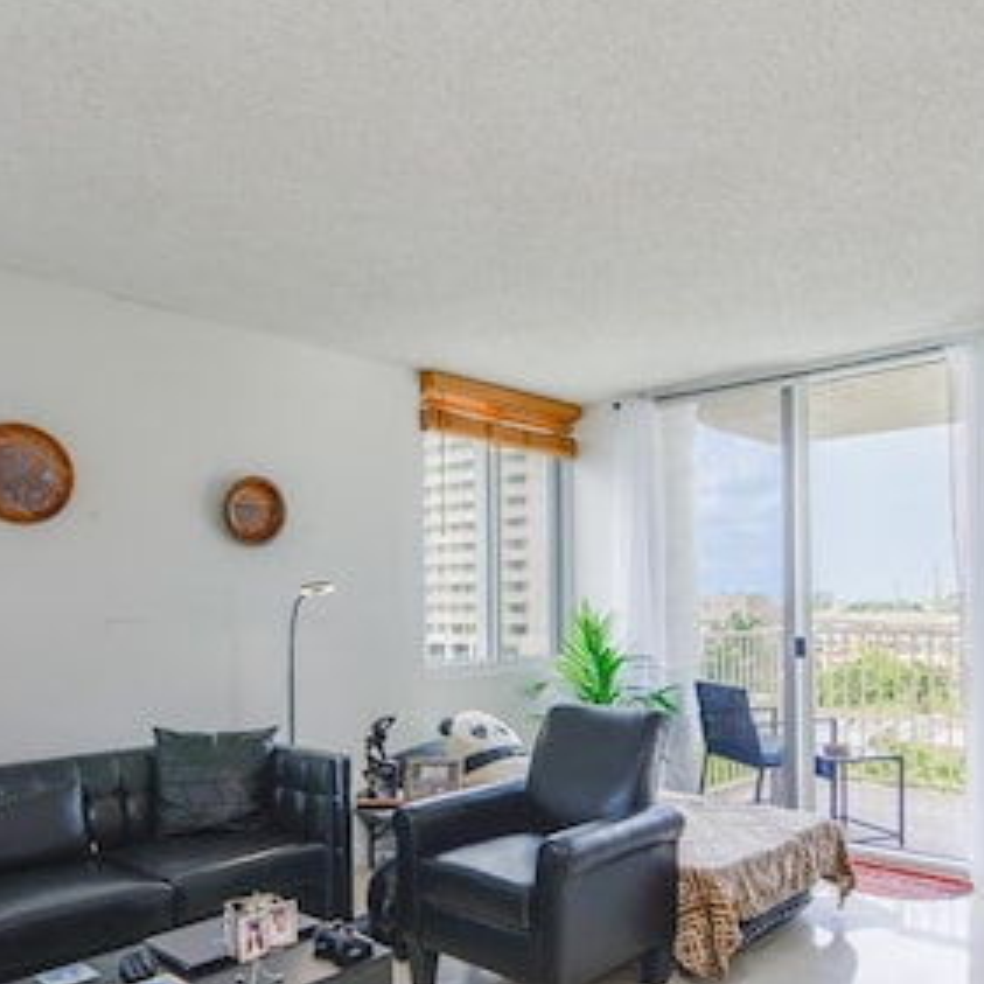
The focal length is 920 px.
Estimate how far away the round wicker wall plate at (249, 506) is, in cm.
420.7
